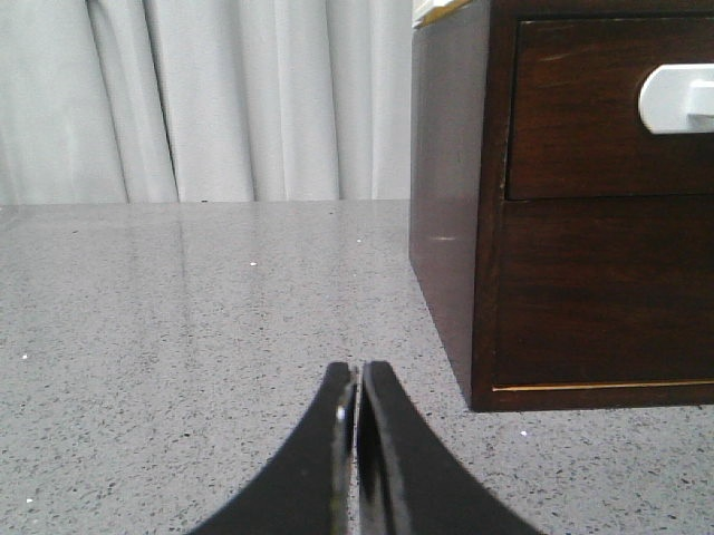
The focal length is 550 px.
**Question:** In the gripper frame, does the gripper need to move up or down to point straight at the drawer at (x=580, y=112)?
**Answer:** Up.

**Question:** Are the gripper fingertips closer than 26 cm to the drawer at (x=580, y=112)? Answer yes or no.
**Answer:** Yes.

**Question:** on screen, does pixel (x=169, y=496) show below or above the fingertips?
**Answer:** Below.

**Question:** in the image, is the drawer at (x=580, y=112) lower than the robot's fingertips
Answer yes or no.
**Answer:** No.

